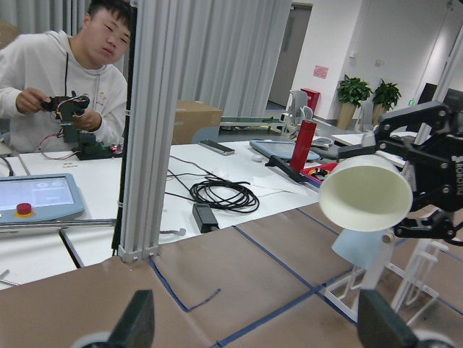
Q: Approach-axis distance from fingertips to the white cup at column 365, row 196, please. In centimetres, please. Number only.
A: 21.9
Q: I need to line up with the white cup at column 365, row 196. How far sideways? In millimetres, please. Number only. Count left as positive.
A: -134
